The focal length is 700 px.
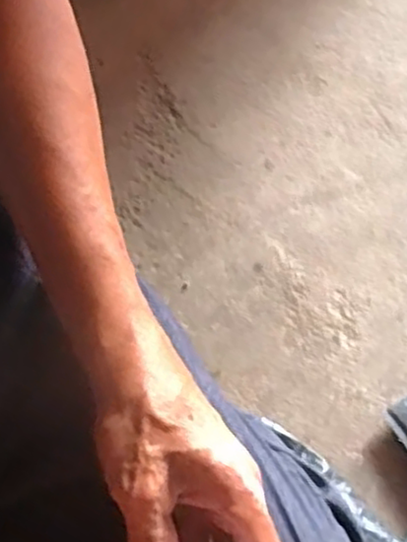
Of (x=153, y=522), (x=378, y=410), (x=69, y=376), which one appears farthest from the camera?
(x=378, y=410)

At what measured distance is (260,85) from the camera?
0.994 meters

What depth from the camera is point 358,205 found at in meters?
0.964

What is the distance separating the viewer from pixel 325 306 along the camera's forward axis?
91.8 cm

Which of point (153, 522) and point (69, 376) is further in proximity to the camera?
point (69, 376)

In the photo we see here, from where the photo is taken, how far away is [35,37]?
0.350m

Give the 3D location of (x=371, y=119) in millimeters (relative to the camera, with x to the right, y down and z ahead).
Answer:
(239, -219, 1004)

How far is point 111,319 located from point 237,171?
0.629 metres

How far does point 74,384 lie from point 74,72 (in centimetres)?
19.5

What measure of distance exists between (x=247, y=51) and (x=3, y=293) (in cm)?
68.0

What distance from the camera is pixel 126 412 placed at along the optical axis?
13.87 inches

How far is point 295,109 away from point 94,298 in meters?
0.701

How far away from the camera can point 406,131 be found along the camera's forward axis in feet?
3.296

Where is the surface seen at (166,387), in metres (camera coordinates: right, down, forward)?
(-0.020, 0.057, 0.359)

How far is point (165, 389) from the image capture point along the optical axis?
0.359 metres

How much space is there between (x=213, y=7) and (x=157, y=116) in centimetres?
20.7

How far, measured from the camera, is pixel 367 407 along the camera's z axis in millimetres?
893

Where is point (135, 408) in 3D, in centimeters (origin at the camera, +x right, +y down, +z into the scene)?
(-3.4, 6.6, 35.1)

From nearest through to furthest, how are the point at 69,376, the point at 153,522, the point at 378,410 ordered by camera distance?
1. the point at 153,522
2. the point at 69,376
3. the point at 378,410

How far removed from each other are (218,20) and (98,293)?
76.7 cm

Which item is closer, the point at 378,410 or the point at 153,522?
the point at 153,522

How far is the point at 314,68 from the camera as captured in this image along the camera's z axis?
1.014 metres
